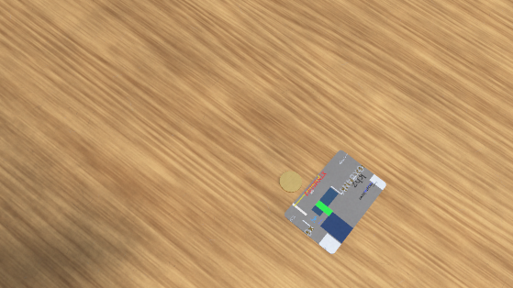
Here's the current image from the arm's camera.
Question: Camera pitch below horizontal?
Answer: 62 degrees

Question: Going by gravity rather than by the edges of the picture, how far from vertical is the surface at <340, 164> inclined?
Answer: 90 degrees

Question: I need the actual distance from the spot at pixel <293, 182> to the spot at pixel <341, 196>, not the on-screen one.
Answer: 4.5cm

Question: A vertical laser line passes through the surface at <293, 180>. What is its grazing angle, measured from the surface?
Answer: 90 degrees

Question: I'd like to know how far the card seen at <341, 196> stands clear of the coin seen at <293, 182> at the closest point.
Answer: 0.4cm

